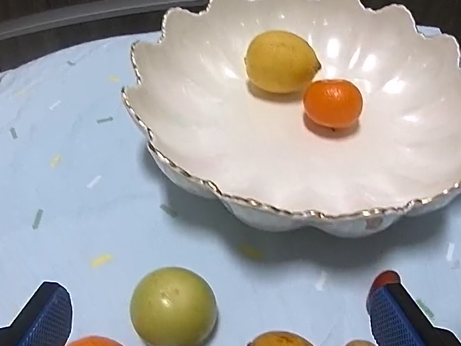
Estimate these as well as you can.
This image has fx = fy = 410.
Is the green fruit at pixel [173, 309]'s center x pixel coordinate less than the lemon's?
Yes.
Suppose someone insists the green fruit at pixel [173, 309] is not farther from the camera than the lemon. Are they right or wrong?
Right.
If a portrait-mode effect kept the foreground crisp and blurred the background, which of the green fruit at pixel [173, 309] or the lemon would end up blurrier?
The lemon.
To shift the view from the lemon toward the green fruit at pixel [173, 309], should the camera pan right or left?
Left.
